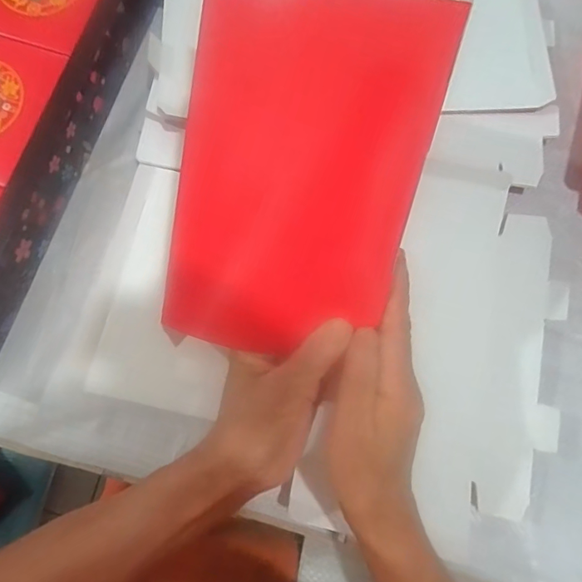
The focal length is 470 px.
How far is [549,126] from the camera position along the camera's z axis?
418mm

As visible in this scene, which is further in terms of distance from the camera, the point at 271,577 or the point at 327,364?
the point at 271,577

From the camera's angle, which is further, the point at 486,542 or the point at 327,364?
the point at 486,542

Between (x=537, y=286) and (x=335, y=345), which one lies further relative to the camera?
(x=537, y=286)

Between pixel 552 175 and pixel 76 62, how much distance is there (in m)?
0.429

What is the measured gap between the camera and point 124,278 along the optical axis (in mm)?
374

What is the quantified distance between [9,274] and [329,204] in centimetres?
25.8

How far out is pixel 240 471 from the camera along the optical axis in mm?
258

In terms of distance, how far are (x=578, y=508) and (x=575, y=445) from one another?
4.5 centimetres

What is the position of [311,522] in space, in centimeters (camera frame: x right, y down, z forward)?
(1.4, 16.1, 33.6)

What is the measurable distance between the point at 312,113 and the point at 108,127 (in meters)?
0.252

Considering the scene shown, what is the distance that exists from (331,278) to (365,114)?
3.86 inches

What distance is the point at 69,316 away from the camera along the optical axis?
1.255 feet

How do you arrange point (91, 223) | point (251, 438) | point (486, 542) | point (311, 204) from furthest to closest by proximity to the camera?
1. point (91, 223)
2. point (486, 542)
3. point (311, 204)
4. point (251, 438)

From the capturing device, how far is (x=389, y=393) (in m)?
0.251

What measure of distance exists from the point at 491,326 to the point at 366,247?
6.28 inches

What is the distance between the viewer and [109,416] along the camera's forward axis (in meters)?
0.370

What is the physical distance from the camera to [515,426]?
356 millimetres

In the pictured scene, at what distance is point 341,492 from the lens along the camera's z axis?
0.255 meters

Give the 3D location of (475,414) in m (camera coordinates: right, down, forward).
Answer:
(0.140, 0.094, 0.365)

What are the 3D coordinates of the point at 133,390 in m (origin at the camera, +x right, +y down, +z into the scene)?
(-0.125, 0.078, 0.370)

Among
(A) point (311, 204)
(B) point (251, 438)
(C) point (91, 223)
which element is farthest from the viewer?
(C) point (91, 223)

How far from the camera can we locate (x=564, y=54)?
1.496ft
